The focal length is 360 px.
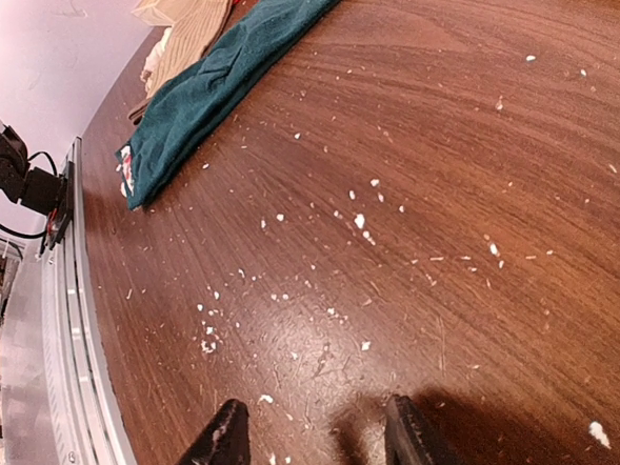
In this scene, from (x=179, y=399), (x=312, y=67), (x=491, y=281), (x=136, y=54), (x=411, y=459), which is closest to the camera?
(x=411, y=459)

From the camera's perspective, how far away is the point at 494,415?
79 millimetres

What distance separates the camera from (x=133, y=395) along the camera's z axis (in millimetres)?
181

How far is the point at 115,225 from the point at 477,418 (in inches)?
11.55

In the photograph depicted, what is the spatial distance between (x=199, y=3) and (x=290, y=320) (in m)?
0.373

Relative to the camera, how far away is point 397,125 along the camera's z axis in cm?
13.2

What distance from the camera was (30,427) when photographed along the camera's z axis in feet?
0.984

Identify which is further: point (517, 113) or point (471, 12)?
point (471, 12)

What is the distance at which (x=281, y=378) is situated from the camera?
12.5 cm

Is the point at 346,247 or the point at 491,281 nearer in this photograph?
the point at 491,281

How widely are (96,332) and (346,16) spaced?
0.282 m

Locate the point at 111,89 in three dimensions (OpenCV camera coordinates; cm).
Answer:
(-36.0, -25.5, 54.2)

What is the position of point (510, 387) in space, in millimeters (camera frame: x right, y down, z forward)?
(53, 42, 79)

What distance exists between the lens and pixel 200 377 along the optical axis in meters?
0.150

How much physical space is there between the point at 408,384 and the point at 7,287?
103.9 centimetres

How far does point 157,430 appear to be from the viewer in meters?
0.157

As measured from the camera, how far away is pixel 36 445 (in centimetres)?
27.3

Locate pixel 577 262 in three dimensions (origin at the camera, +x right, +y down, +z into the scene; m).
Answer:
(0.073, 0.009, 0.079)

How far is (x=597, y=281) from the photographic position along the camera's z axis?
2.89 inches

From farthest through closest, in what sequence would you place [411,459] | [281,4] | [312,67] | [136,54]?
[136,54]
[281,4]
[312,67]
[411,459]

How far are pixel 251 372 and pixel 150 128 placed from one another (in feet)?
0.716

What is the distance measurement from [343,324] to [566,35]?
138 mm
